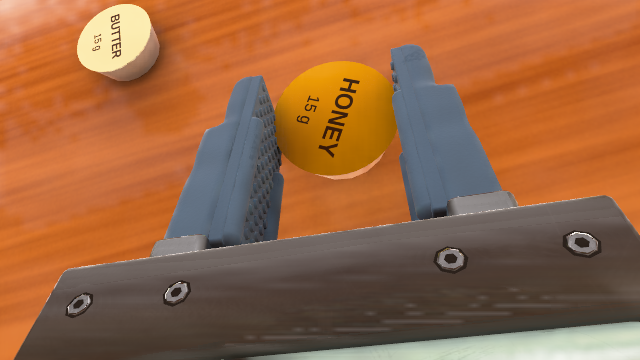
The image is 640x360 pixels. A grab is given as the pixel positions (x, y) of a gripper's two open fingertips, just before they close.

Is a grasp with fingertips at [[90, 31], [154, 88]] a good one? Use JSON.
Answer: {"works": true}

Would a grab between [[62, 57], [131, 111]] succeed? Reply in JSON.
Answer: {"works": false, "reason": "slips"}

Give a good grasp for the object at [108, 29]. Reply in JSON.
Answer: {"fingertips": [[84, 90], [171, 13]]}

